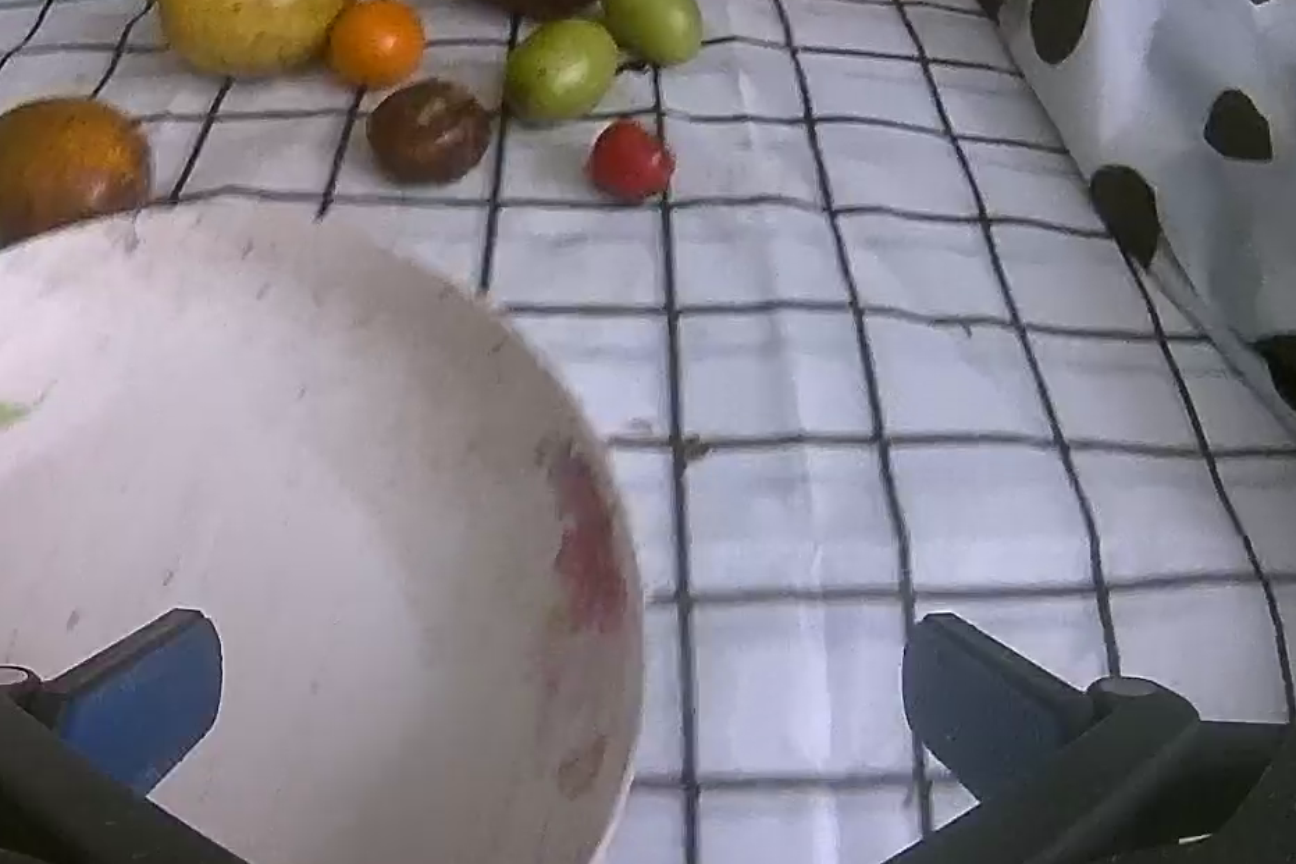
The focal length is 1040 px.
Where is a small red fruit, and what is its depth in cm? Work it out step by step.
Location: (629, 163)
Edges: (598, 138), (663, 192)
Apparent size = √((663 − 598)² + (192 − 138)²) = 85 px
Physical size ≈ 2.3 cm
Distance from the camera = focal length × physical size / apparent size = 1040 × 2.3 / 85 = 28.1 cm
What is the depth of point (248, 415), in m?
0.228
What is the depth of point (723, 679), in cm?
19.6
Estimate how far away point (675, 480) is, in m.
0.226
